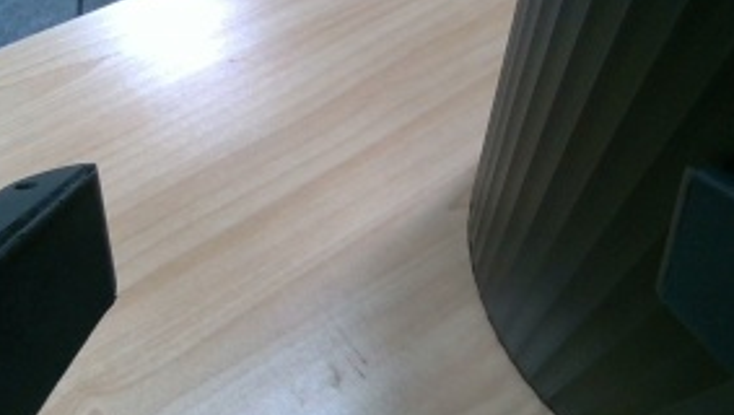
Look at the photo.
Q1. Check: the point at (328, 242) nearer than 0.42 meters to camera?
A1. Yes.

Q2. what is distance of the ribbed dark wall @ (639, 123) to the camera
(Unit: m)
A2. 0.099 meters.

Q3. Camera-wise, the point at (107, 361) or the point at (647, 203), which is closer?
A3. The point at (647, 203).

